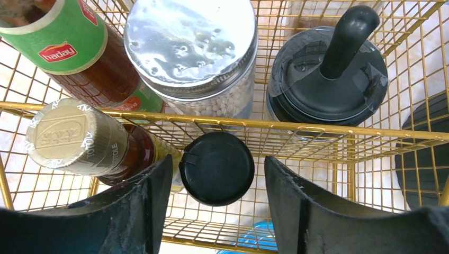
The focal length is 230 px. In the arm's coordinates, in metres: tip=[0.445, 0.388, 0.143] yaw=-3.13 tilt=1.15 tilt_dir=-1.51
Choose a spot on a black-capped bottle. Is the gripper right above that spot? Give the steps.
Black-capped bottle: pixel (217, 159)
Going straight down, the gripper lands at: (218, 160)
Gap right in the picture ≈ 0.002 m
Gap up in the picture ≈ -0.002 m
Picture right, in the arm's axes = (cos(yaw), sin(yaw)) = (cos(-3.13), sin(-3.13)) = (-1.000, -0.012)
Picture up, in the arm's axes = (-sin(yaw), cos(yaw)) = (0.012, -1.000)
Move = gap right * picture right + gap up * picture up = 0.002 * (-1.000, -0.012) + (-0.002) * (0.012, -1.000) = (-0.002, 0.002) m
Target = tip + move = (0.445, 0.388) + (-0.002, 0.002) = (0.443, 0.390) m
Length of the move = sqrt((-0.002)^2 + 0.002^2) = 0.003 m
Lined up (within 0.02 m)? 0.003 < 0.02, so yes
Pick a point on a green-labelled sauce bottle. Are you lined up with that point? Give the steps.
Green-labelled sauce bottle: pixel (79, 47)
Going straight down, the gripper lands at: (218, 160)
Gap right in the picture ≈ -0.062 m
Gap up in the picture ≈ 0.048 m
Picture right, in the arm's axes = (cos(yaw), sin(yaw)) = (cos(-3.13), sin(-3.13)) = (-1.000, -0.012)
Picture up, in the arm's axes = (-sin(yaw), cos(yaw)) = (0.012, -1.000)
Move = gap right * picture right + gap up * picture up = -0.062 * (-1.000, -0.012) + 0.048 * (0.012, -1.000) = (0.063, -0.047) m
Target = tip + move = (0.445, 0.388) + (0.063, -0.047) = (0.508, 0.341) m
Length of the move = sqrt(0.063^2 + (-0.047)^2) = 0.079 m
Lined up (within 0.02 m)? 0.079 >= 0.02, so no
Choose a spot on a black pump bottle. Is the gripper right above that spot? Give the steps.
Black pump bottle: pixel (328, 79)
Going straight down, the gripper lands at: (218, 160)
Gap right in the picture ≈ 0.061 m
Gap up in the picture ≈ 0.036 m
Picture right, in the arm's axes = (cos(yaw), sin(yaw)) = (cos(-3.13), sin(-3.13)) = (-1.000, -0.012)
Picture up, in the arm's axes = (-sin(yaw), cos(yaw)) = (0.012, -1.000)
Move = gap right * picture right + gap up * picture up = 0.061 * (-1.000, -0.012) + 0.036 * (0.012, -1.000) = (-0.061, -0.037) m
Target = tip + move = (0.445, 0.388) + (-0.061, -0.037) = (0.384, 0.351) m
Length of the move = sqrt((-0.061)^2 + (-0.037)^2) = 0.071 m
Lined up (within 0.02 m)? 0.071 >= 0.02, so no
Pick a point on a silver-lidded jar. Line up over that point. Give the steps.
Silver-lidded jar: pixel (190, 47)
Going straight down, the gripper lands at: (218, 160)
Gap right in the picture ≈ -0.004 m
Gap up in the picture ≈ 0.036 m
Picture right, in the arm's axes = (cos(yaw), sin(yaw)) = (cos(-3.13), sin(-3.13)) = (-1.000, -0.012)
Picture up, in the arm's axes = (-sin(yaw), cos(yaw)) = (0.012, -1.000)
Move = gap right * picture right + gap up * picture up = -0.004 * (-1.000, -0.012) + 0.036 * (0.012, -1.000) = (0.004, -0.036) m
Target = tip + move = (0.445, 0.388) + (0.004, -0.036) = (0.449, 0.352) m
Length of the move = sqrt(0.004^2 + (-0.036)^2) = 0.036 m
Lined up to begin with (within 0.02 m)? 0.036 >= 0.02, so no
